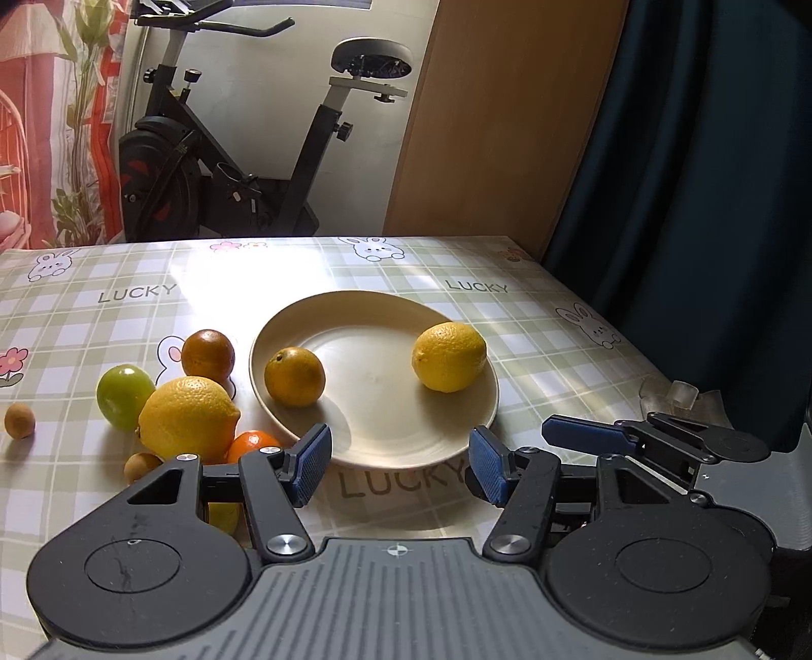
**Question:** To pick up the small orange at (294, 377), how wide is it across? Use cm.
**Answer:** 4.2

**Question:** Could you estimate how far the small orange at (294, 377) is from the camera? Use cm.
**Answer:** 24.5

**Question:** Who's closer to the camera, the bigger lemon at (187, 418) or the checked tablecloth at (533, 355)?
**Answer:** bigger lemon

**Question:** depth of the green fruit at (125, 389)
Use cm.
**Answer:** 19.7

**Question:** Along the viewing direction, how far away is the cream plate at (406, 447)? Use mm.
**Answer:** 259

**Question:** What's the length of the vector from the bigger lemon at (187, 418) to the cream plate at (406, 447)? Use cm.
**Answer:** 14.6

